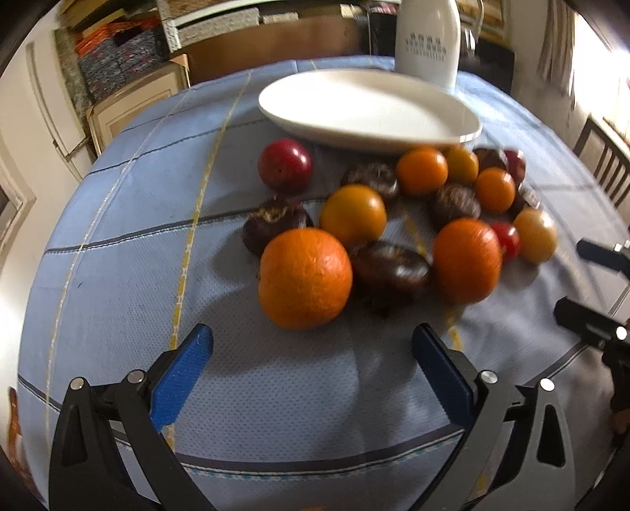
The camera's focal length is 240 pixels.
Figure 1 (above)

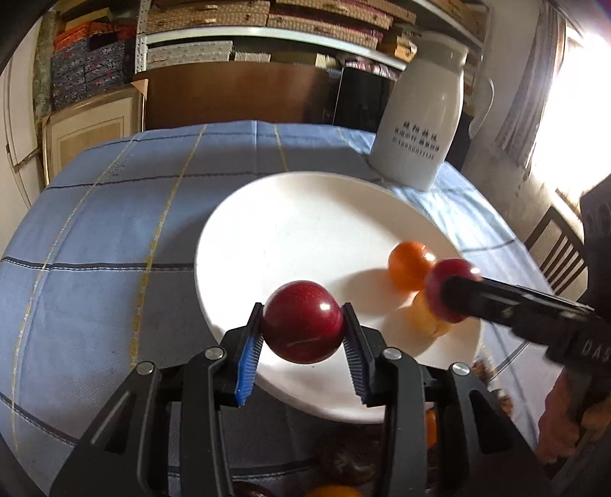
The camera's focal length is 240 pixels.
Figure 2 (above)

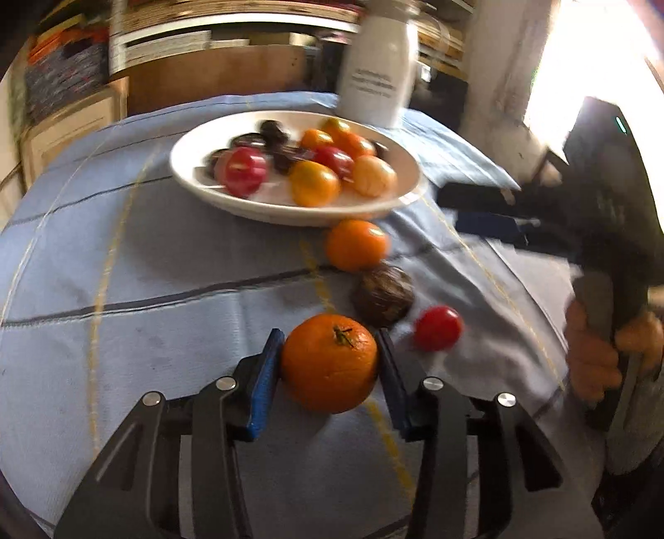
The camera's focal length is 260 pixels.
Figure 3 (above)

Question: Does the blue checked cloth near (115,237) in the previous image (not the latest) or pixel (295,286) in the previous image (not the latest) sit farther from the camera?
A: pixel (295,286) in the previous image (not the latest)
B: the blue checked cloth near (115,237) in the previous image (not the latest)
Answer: B

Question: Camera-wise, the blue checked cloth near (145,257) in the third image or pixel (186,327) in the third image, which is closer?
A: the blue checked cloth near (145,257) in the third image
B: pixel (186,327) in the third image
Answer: B

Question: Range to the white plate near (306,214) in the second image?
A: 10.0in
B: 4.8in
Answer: A

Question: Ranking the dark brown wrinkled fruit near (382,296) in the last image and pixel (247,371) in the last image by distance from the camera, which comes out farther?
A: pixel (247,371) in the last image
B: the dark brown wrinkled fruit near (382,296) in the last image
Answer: B

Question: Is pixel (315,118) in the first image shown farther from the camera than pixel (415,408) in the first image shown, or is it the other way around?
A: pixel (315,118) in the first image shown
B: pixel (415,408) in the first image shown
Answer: A

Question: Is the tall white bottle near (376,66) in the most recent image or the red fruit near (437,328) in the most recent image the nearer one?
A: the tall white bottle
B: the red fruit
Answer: B

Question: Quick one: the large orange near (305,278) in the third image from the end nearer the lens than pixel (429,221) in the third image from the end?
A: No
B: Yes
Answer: B

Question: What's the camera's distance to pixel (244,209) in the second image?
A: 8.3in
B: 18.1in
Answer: A

